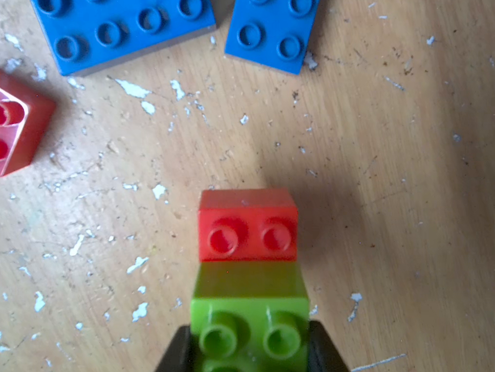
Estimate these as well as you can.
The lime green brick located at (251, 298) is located 1 in from the end effector's fingertips.
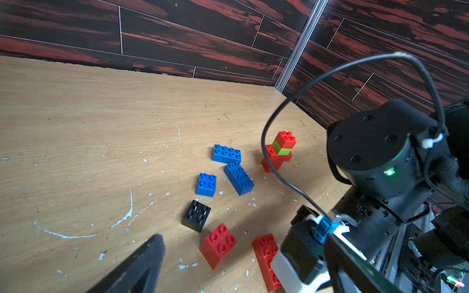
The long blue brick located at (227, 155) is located 10 in from the end effector's fingertips.
